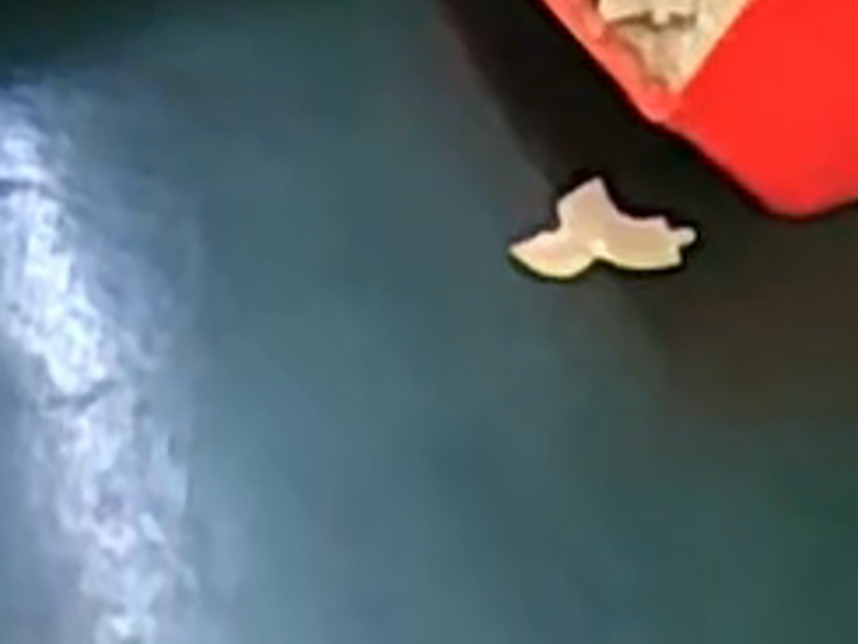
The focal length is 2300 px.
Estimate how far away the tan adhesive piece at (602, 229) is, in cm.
42.0
